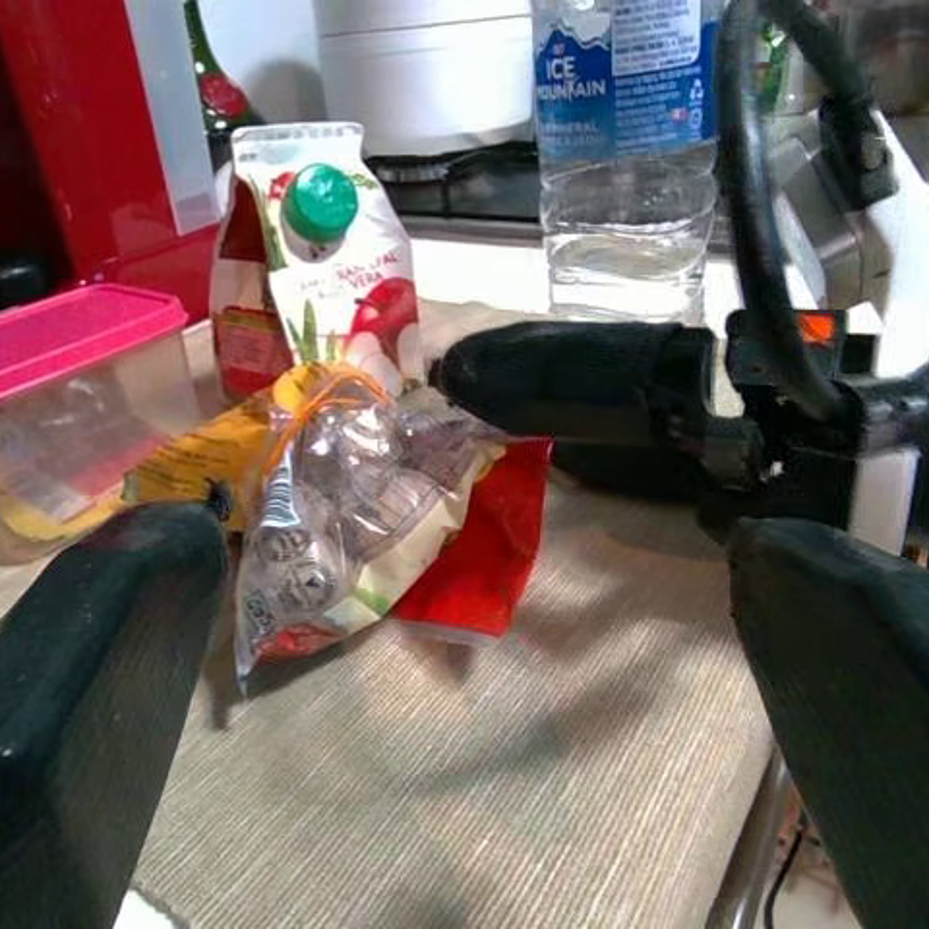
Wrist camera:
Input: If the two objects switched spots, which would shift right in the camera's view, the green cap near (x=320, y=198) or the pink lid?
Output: the pink lid
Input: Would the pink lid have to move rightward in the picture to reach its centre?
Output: yes
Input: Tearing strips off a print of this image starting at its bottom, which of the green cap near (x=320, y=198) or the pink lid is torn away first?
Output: the pink lid
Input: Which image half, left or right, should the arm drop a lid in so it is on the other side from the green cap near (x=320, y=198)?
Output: right
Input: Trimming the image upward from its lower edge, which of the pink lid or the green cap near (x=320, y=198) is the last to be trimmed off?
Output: the green cap
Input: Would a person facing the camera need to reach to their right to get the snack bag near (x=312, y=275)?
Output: yes
